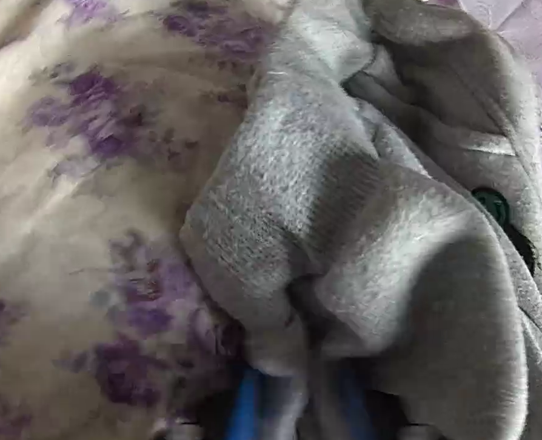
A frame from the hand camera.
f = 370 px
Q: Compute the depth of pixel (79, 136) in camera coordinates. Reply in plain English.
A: It's about 0.113 metres away.
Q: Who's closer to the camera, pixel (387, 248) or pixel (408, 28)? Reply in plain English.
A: It looks like pixel (387, 248) is nearer.
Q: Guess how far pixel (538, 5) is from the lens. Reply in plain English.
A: About 0.475 metres from the camera.
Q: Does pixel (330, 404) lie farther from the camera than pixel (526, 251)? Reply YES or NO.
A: NO.
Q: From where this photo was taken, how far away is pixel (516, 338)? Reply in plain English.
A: 0.073 metres or so.
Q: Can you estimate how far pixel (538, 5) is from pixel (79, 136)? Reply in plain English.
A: The distance is about 0.762 metres.
